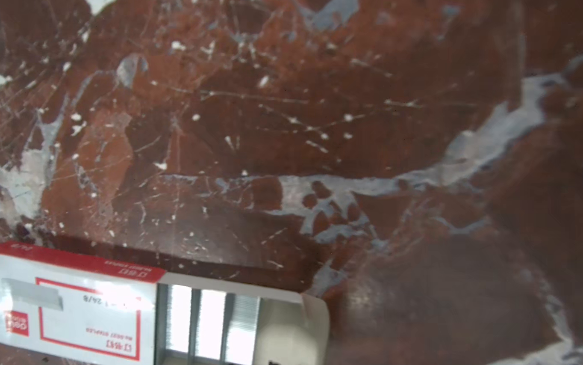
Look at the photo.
Let me check the distance from the spot at (x=241, y=280) to the spot at (x=21, y=146). Use millimeters. Return JSON. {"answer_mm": 98}
Camera distance of the spot at (x=480, y=200) (millimeters)? Return JSON. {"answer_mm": 106}
Need depth of the spot at (x=537, y=179) from the camera. Use millimeters. Return JSON. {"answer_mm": 105}
distance camera the spot at (x=241, y=280)
Use millimeters. Return JSON. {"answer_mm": 108}
Checking: how far is the spot at (x=537, y=179) from the spot at (x=514, y=69) (millimeters)? Return JSON. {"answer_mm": 33}
What's the distance to the spot at (x=21, y=146) from the camera position (millimeters)? Return JSON. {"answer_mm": 99}
Quick one: depth of the spot at (x=74, y=280) (millimeters)? Return JSON. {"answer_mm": 96}
